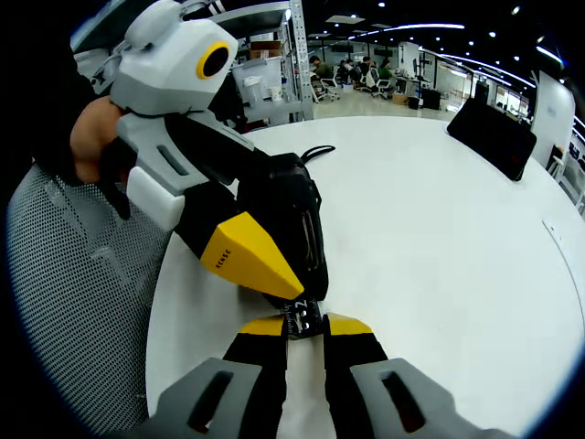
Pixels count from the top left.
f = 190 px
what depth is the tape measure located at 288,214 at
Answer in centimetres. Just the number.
9.8
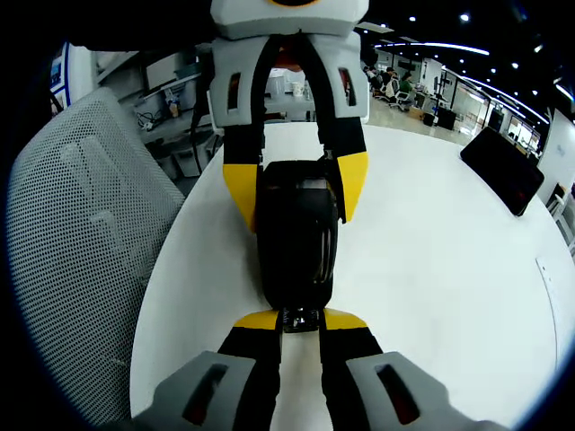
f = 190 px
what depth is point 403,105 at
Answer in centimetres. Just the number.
336.5
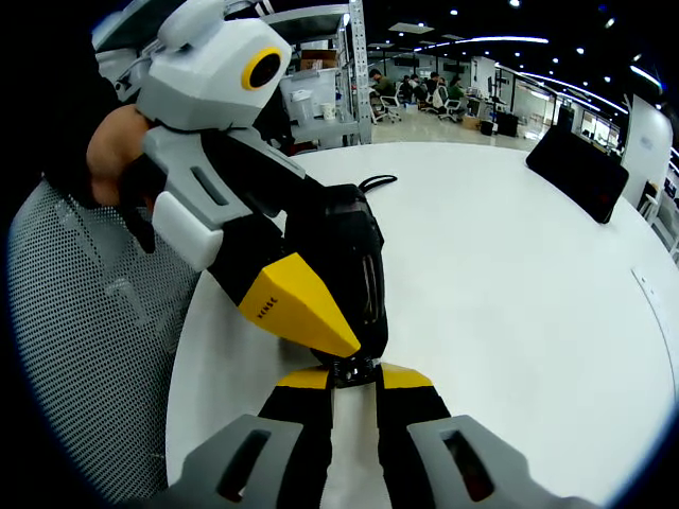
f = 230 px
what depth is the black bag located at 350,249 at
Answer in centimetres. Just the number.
9.6
